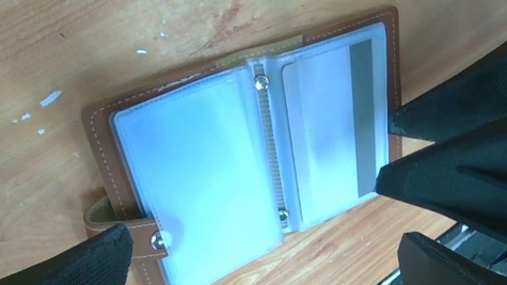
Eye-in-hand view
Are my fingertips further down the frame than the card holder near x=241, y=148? yes
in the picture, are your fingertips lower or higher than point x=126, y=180 lower
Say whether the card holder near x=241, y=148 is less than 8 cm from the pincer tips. yes
